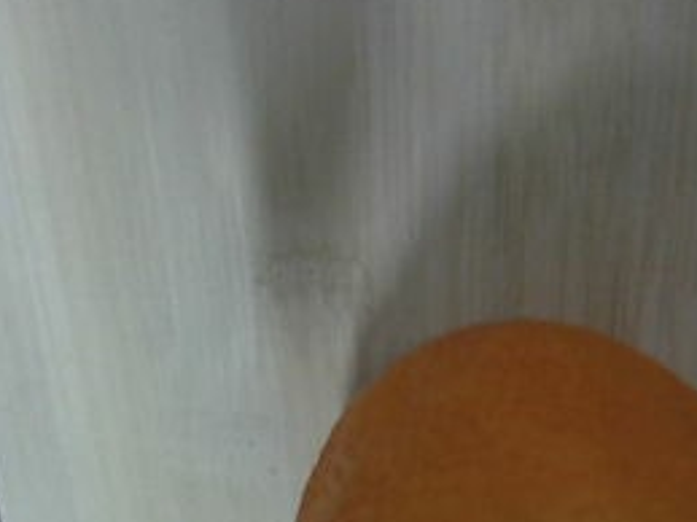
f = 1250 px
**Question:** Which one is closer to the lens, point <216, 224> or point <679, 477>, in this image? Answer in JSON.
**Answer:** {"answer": "point <679, 477>"}

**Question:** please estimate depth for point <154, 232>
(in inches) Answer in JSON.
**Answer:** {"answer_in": 7.9}

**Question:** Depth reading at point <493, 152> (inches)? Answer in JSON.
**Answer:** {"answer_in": 7.4}

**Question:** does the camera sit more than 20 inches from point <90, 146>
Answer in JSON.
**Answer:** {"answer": false}

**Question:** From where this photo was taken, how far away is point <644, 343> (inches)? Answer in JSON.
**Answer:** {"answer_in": 7.8}

